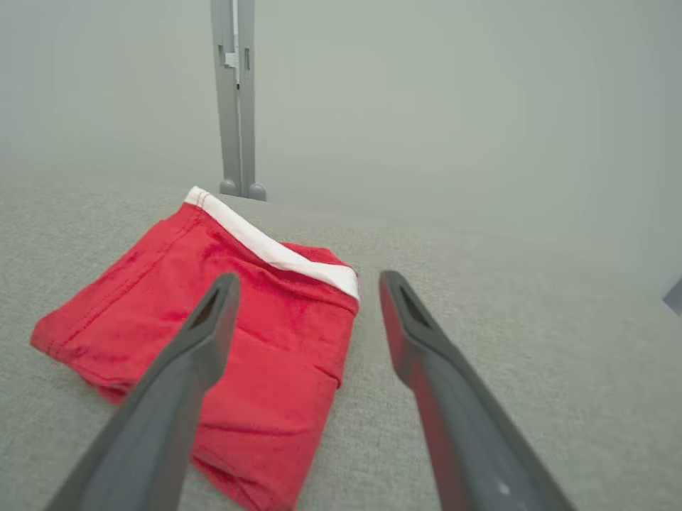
Q1. In this picture, how far from the camera is the point at 407,485? Measure in millimetres.
A1. 182 millimeters

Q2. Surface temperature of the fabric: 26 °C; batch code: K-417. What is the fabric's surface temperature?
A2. 26 °C

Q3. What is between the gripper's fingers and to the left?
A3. It is a folded piece of red fabric with a white band along one edge.

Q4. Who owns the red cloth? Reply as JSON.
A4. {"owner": null, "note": "can't tell from the photo"}

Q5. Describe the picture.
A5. A gripper's two dark fingers reach toward a folded red cloth item with a white band, lying on a grey surface with a pale wall and a grey metal post behind it.

Q6. Which object has the greater depth, the folded garment at 281,333 or the point at 596,408?
A6. the point at 596,408

Q7. Measure the folded garment at 281,333 to the point at 464,224, straight line. Measure in millimetres.
A7. 639 millimeters

